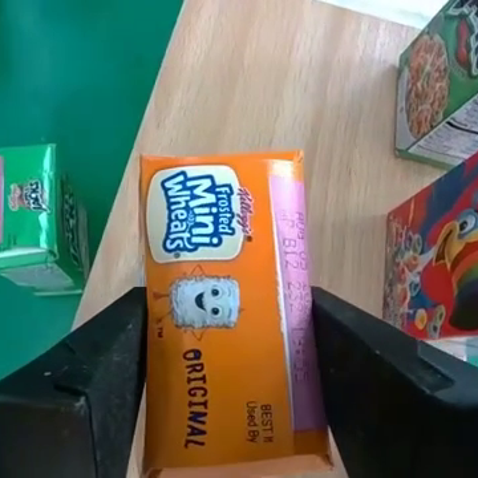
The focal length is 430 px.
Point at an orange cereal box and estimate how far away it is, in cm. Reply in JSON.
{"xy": [234, 392], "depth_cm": 8.5}
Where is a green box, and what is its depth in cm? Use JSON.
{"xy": [36, 213], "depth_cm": 24.4}
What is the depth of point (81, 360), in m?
0.068
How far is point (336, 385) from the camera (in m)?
0.086
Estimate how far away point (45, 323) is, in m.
0.343
